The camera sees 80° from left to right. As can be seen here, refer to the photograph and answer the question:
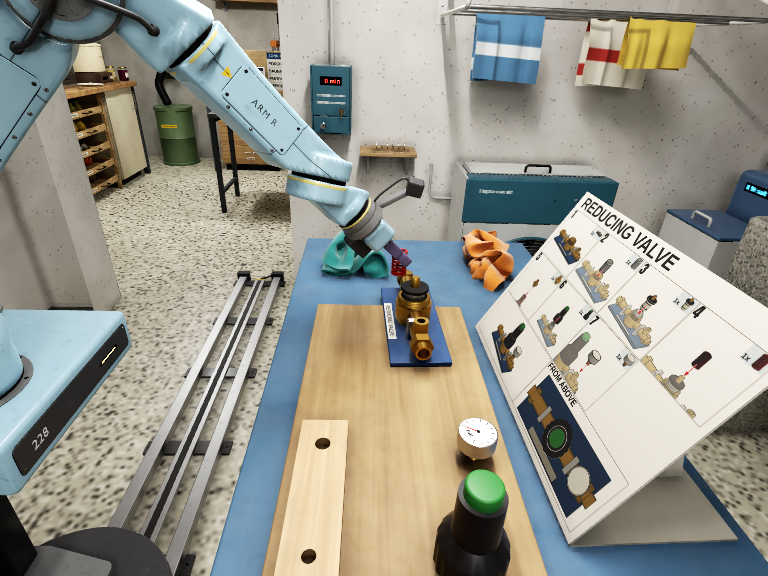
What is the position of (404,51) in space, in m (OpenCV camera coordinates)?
(0.079, -0.917, 1.764)

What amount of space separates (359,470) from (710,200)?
7.459 feet

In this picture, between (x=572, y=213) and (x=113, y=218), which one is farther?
(x=113, y=218)

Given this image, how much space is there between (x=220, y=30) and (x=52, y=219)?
2034 millimetres

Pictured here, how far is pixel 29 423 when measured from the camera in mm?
583

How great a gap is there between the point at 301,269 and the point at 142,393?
124.3cm

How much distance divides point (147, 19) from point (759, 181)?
2.202m

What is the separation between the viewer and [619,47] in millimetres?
1619

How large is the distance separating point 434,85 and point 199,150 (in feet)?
14.316

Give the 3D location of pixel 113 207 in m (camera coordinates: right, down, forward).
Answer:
(-2.258, -0.672, 3.799)

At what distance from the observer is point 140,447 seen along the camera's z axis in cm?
162.4

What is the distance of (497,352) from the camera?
0.752 meters

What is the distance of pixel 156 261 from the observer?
293.9 cm

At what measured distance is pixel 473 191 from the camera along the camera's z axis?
1.758m

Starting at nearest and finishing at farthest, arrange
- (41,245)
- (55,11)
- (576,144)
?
1. (55,11)
2. (576,144)
3. (41,245)

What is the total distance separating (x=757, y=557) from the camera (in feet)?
1.588

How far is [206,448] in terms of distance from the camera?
5.303 feet

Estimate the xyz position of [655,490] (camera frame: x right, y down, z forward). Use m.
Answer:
(0.328, 0.245, 0.550)

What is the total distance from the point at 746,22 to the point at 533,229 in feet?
2.907

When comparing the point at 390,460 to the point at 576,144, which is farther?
the point at 576,144

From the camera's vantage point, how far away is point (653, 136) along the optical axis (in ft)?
6.409

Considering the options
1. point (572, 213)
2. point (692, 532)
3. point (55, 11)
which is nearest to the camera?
point (55, 11)
